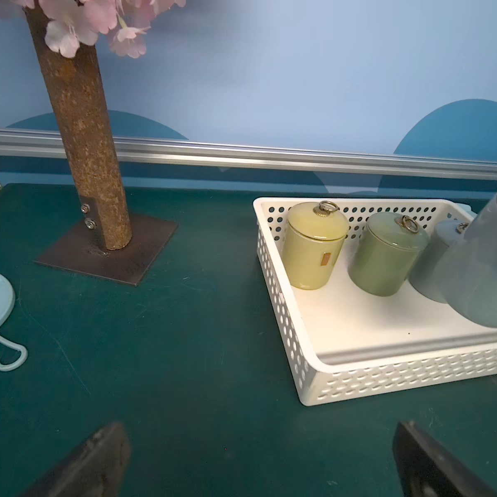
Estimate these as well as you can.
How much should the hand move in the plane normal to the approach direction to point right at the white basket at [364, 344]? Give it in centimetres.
right: 12.2 centimetres, down: 13.3 centimetres

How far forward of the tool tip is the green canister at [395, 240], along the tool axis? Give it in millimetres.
around 253 millimetres

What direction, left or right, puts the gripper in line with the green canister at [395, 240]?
right

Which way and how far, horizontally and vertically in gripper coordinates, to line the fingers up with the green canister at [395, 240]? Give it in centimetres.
right: 16.3 centimetres, down: 3.6 centimetres

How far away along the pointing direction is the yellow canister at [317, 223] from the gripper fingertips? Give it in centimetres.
around 25.8 centimetres

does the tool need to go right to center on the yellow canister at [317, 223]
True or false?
true

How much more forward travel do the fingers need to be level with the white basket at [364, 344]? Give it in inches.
around 7.6 inches

